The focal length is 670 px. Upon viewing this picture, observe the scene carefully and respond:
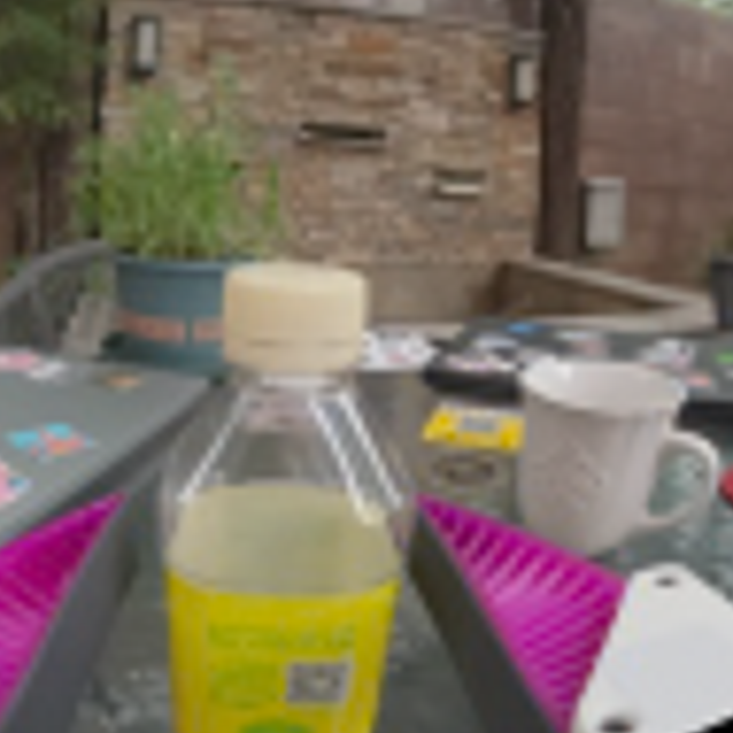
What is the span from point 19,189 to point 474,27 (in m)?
2.678

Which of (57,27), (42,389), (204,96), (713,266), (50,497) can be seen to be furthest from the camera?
(204,96)

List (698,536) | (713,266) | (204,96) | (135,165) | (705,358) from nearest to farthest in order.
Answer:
(698,536) < (135,165) < (705,358) < (713,266) < (204,96)

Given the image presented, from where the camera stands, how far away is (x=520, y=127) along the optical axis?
3819mm

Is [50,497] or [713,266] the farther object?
[713,266]

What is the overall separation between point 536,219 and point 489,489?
12.571 feet

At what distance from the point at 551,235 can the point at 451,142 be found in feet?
2.874

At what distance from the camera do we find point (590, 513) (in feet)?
1.096

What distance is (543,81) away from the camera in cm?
377.5

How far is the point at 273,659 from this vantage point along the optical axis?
0.425 ft

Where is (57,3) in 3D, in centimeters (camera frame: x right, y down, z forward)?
(-125.4, -145.5, 225.9)

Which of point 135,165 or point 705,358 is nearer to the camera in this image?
point 135,165

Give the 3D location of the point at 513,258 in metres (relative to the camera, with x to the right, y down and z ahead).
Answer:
(0.905, -0.631, 4.027)

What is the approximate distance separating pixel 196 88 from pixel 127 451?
316.7 centimetres

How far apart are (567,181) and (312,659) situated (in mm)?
4167

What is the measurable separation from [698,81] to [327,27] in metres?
2.892

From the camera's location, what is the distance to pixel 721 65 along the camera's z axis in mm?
4296

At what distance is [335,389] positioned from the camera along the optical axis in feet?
0.445

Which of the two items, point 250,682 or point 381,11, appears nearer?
point 250,682

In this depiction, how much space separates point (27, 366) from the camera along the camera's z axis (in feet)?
1.652

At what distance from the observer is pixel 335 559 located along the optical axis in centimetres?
12.5

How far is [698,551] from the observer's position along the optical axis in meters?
0.347

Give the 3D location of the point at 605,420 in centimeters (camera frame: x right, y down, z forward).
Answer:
(11.8, 3.0, 31.9)
